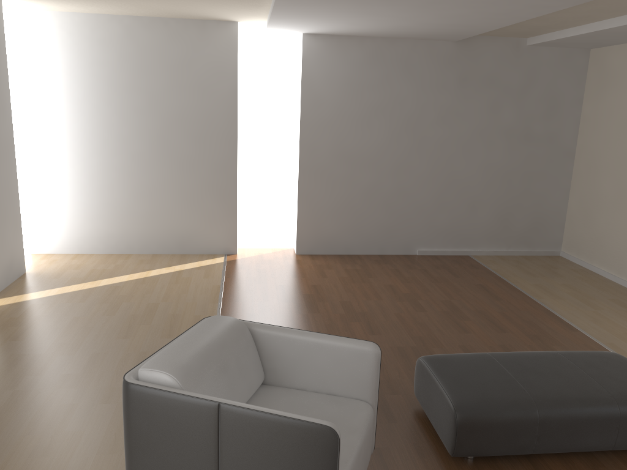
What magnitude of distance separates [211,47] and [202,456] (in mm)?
4803

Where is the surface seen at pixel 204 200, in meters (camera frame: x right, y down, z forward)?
(-1.25, -0.40, 6.23)

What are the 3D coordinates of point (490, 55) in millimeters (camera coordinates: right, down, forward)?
(2039, -2061, 6247)

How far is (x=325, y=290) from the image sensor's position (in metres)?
5.26

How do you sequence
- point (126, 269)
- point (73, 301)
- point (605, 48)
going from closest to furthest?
point (73, 301), point (126, 269), point (605, 48)

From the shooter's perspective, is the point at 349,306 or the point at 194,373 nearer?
the point at 194,373

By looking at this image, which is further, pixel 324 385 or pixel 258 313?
pixel 258 313

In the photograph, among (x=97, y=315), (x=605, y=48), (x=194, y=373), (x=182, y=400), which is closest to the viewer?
(x=182, y=400)

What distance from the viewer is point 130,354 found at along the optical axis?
380 cm

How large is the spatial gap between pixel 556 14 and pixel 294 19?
232 centimetres

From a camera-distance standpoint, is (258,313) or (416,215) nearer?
(258,313)

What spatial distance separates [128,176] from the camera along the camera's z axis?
6.06m

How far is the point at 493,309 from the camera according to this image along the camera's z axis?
492cm

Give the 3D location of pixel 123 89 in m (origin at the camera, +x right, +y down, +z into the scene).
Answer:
(-2.05, -1.57, 5.84)

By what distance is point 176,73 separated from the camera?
5.87 meters

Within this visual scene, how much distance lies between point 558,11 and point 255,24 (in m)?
3.06

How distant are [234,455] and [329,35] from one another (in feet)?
16.4

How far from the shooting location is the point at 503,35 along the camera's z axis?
242 inches

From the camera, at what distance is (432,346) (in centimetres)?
411

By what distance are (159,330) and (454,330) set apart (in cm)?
235

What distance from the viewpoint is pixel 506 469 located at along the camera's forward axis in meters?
2.72

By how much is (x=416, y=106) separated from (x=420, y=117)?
13cm

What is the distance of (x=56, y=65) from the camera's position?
5711 mm
